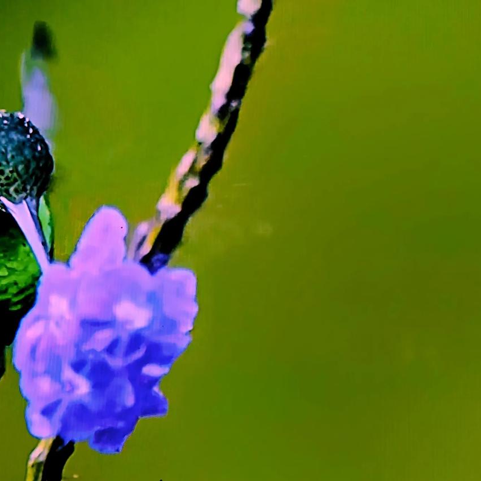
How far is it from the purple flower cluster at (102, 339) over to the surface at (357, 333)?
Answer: 1.2 inches.
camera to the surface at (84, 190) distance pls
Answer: 4.8 inches.
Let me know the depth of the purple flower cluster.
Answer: 4.7 inches.
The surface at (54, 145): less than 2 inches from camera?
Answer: No.
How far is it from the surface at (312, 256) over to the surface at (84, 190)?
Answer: 1.1 inches.
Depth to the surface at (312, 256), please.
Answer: 4.9 inches.
